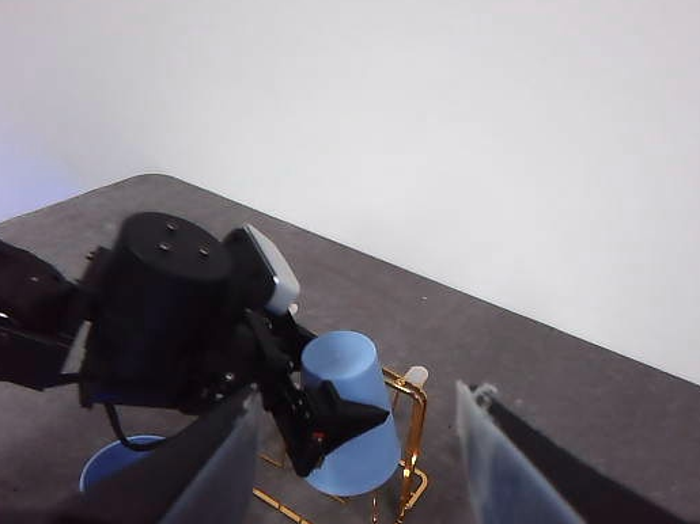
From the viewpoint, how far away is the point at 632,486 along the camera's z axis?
2.190 ft

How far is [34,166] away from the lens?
138.8 centimetres

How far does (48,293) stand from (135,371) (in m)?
0.061

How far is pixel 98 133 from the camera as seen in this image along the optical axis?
1225 mm

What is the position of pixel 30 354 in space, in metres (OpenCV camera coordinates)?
(-0.171, 0.050, 0.335)

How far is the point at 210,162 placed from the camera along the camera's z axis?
1.125 meters

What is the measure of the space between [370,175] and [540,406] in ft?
1.416

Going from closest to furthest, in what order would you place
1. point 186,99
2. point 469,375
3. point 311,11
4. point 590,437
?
1. point 590,437
2. point 469,375
3. point 311,11
4. point 186,99

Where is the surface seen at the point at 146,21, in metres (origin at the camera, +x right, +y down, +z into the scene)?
(-0.338, -0.400, 1.051)

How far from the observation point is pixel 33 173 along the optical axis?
1403 millimetres

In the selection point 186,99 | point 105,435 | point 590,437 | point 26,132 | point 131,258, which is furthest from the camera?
point 26,132

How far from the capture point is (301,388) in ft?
1.278

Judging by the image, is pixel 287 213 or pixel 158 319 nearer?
pixel 158 319

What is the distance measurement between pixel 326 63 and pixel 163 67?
326 millimetres

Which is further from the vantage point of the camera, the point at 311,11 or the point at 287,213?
the point at 287,213

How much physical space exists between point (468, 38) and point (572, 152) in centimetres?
20.0

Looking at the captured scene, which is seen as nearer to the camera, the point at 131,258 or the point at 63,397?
the point at 131,258

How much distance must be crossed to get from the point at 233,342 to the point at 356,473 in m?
0.145

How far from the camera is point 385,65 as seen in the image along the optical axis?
874 millimetres

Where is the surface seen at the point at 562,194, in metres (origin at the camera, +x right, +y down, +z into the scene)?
(0.286, -0.091, 0.821)

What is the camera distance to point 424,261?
0.983 m

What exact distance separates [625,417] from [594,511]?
0.767 m

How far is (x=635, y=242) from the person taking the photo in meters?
0.796
